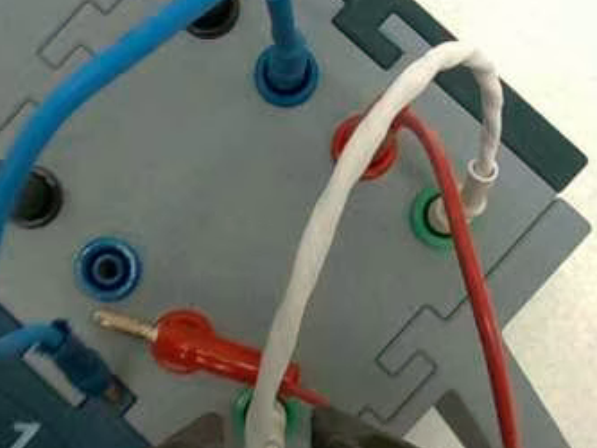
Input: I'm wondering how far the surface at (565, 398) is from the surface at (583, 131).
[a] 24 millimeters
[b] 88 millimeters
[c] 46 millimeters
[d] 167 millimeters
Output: [b] 88 millimeters
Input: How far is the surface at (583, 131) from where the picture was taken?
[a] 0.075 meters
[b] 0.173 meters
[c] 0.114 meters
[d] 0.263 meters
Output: [d] 0.263 meters
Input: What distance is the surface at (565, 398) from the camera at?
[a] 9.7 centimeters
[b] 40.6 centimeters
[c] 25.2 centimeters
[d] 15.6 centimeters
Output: [c] 25.2 centimeters
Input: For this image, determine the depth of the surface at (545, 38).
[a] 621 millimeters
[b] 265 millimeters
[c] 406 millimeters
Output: [b] 265 millimeters
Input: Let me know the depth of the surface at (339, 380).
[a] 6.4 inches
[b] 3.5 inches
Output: [a] 6.4 inches
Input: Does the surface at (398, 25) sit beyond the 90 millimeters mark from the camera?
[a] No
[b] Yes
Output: [b] Yes
